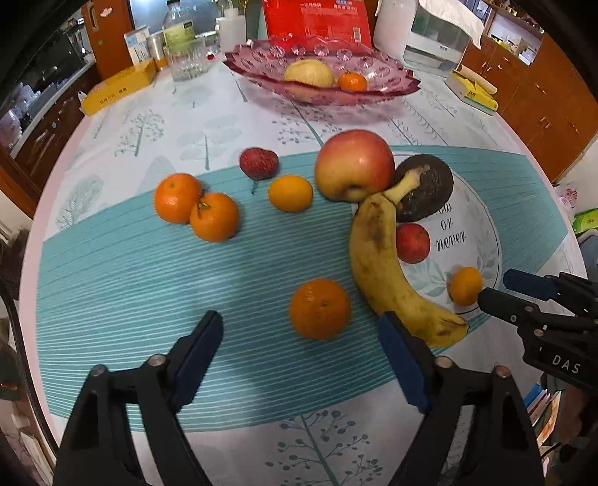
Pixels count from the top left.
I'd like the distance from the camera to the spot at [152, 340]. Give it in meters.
0.147 meters
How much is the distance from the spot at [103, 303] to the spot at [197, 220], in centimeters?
12.8 centimeters
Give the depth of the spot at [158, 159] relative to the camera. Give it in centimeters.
22.1 centimeters
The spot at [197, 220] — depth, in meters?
0.157 meters
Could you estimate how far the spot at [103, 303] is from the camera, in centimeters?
15.3 centimeters
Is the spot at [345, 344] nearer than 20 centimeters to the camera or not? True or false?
True
